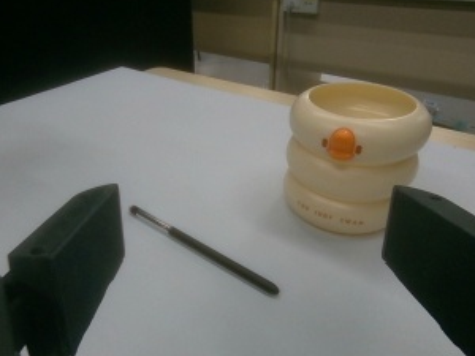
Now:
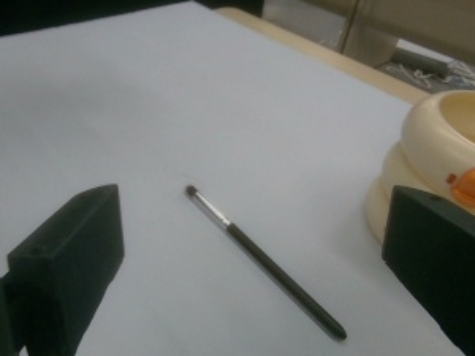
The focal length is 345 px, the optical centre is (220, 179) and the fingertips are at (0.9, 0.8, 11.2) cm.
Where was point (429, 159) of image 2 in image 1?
[309, 133]
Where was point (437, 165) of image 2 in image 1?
[315, 136]
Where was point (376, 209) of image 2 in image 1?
[289, 191]
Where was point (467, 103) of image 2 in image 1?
[335, 93]
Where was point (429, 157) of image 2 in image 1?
[309, 132]
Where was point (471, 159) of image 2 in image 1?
[334, 125]
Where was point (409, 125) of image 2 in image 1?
[293, 116]
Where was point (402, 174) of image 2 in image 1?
[299, 155]
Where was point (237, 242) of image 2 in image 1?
[178, 240]
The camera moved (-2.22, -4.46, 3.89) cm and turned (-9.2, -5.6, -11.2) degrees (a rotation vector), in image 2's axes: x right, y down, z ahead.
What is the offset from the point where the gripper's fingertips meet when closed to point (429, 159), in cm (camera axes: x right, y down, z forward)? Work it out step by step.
Same point in image 1: (309, 133)
Lens distortion: small
Corrected for the turn = (309, 133) rotated by (9.2, 5.6, 11.2) degrees = (363, 96)
Disparity in x = 363 - 429 = -66 px
Pixels from centre = 363 - 220 = 143 px
Depth = (focal length * move right - pixels from centre * move ahead) / disparity = (345 * (-2.22) - 143 * 3.89) / (-66) = (-765.9 - 556.27) / (-66) = -1322.17 / (-66) = 20.0 cm
Right of the camera: about 12.3 cm
Down from the camera: about -1.2 cm
From the fingertips = (right, down, depth) - fingertips = (12.3, -1.2, 20.0) - (0.9, 0.8, 11.2) = (11.4, -2.0, 8.8) cm
If I closed now, would that point be between the fingertips? no
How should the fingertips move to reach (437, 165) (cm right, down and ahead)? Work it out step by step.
Same point in image 1: (315, 136)
Lens distortion: small
Corrected for the turn = (315, 136) rotated by (9.2, 5.6, 11.2) degrees = (368, 100)
Disparity in x = 368 - 437 = -69 px
Pixels from centre = 368 - 220 = 148 px
Depth = (focal length * move right - pixels from centre * move ahead) / disparity = (345 * (-2.22) - 148 * 3.89) / (-69) = (-765.9 - 575.72) / (-69) = -1341.62 / (-69) = 19.4 cm
Right of the camera: about 12.4 cm
Down from the camera: about -0.8 cm
From the fingertips = (right, down, depth) - fingertips = (12.4, -0.8, 19.4) - (0.9, 0.8, 11.2) = (11.5, -1.6, 8.2) cm
If I closed now, would that point be between the fingertips? no
